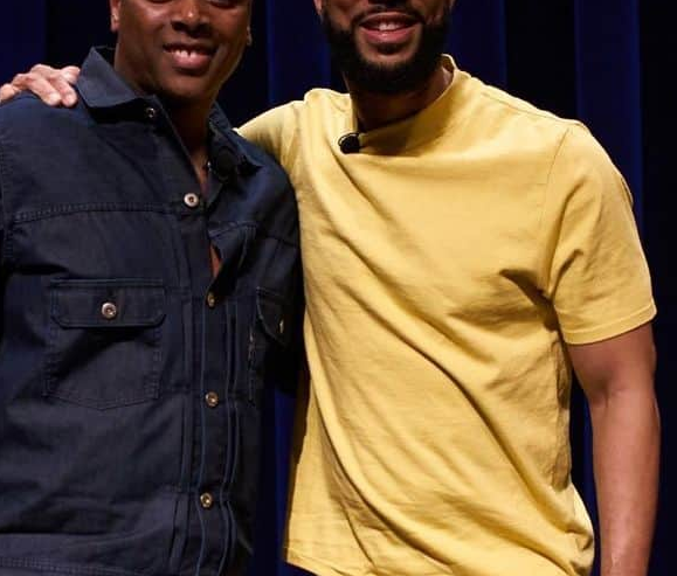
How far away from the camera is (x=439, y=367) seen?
1602 mm

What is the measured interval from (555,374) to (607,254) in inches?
5.9

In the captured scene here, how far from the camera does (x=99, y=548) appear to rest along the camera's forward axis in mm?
1405

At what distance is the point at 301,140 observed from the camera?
1753mm

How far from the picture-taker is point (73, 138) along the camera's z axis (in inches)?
58.6

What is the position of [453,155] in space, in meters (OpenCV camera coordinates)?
(0.12, -0.14, 1.62)

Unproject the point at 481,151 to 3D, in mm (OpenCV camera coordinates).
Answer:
(153, -147, 1612)

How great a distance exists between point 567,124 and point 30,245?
23.3 inches

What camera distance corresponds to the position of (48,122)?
4.88 ft

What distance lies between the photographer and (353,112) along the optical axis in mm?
1708

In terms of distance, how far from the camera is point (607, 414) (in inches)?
63.6

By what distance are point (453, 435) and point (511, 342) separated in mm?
119

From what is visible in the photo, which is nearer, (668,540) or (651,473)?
(651,473)

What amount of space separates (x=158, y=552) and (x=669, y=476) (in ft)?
5.20

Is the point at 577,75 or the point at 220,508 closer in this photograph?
the point at 220,508

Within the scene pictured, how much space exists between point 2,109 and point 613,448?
2.40ft

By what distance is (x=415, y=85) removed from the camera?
5.35 ft

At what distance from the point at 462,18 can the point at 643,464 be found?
136cm

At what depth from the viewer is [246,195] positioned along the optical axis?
161 centimetres

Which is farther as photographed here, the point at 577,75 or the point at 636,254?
the point at 577,75

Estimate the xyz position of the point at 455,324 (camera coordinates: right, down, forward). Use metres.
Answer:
(0.13, 0.04, 1.60)
